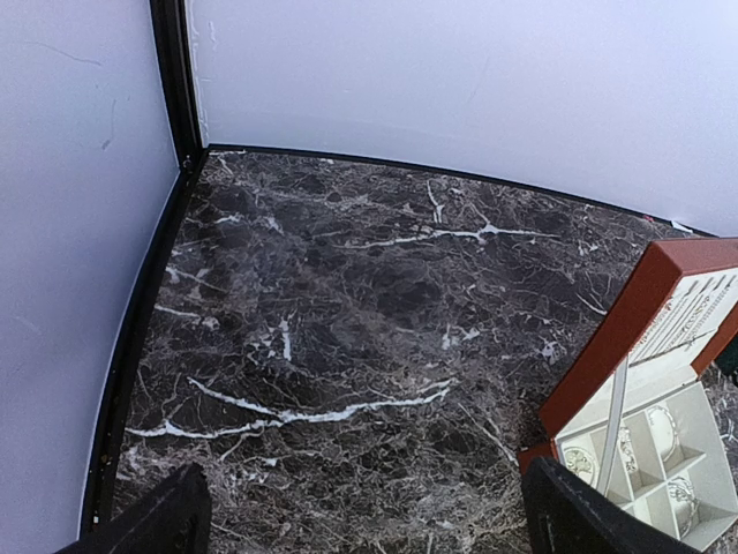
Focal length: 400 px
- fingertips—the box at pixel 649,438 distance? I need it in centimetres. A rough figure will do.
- 37 centimetres
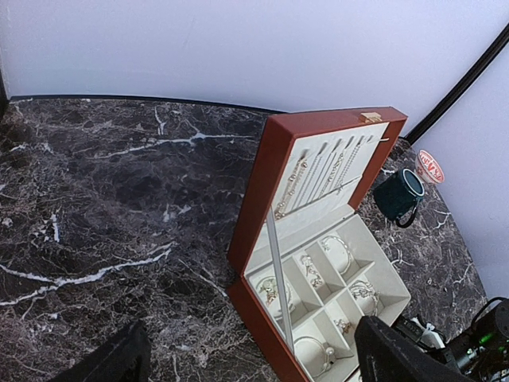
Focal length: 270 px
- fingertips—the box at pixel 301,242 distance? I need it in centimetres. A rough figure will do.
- 25 centimetres
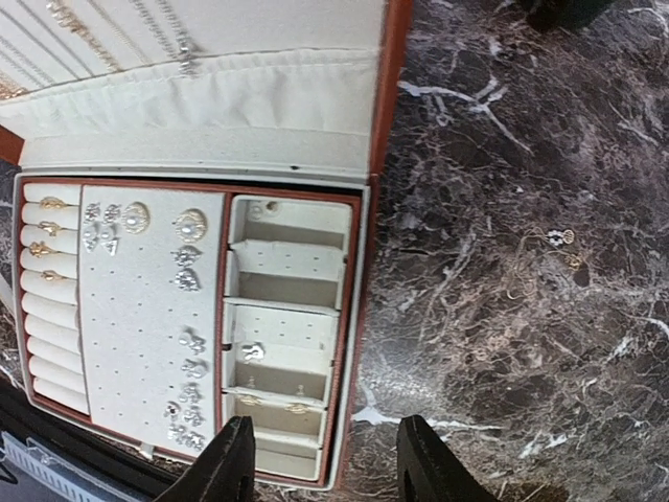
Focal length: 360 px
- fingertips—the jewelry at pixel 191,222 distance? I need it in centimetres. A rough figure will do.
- 11 centimetres
